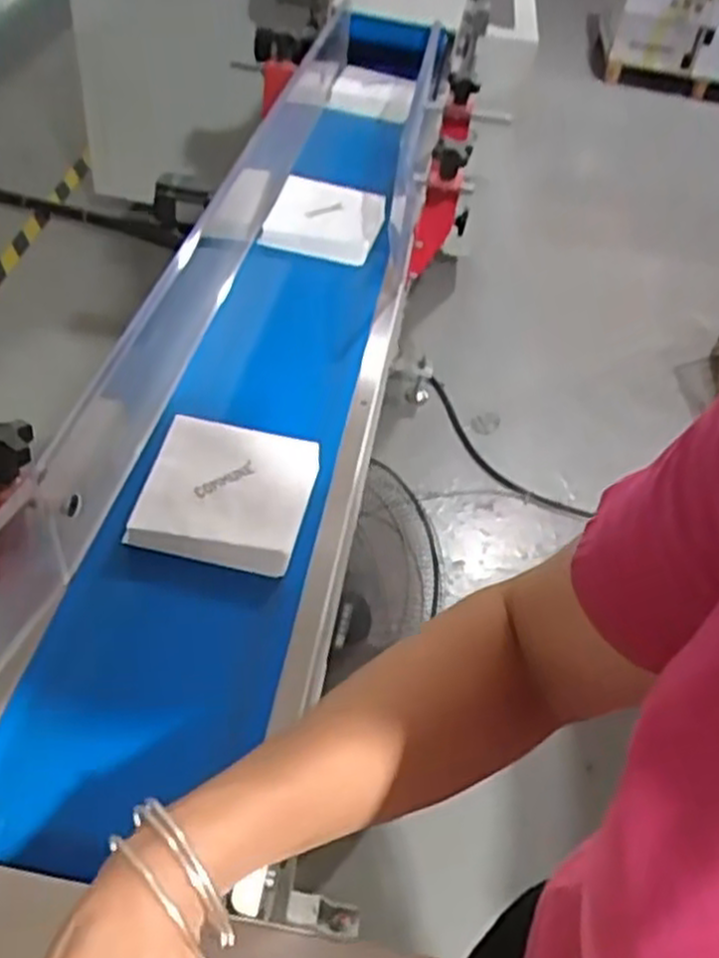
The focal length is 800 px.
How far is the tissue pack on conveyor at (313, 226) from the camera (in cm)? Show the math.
Opposite edges: (271, 209), (379, 233)
Actual span ≈ 12.6 cm
Span in pixels = sqrt((379 - 271)^2 + (233 - 209)^2) = 111 px
Distance = focal length * actual span / span in pixels = 800 * 12.6 / 111 = 90.8 cm
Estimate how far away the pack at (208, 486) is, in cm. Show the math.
Opposite edges: (146, 479), (304, 515)
Actual span ≈ 12.2 cm
Span in pixels = sqrt((304 - 146)^2 + (515 - 479)^2) = 162 px
Distance = focal length * actual span / span in pixels = 800 * 12.2 / 162 = 60.2 cm
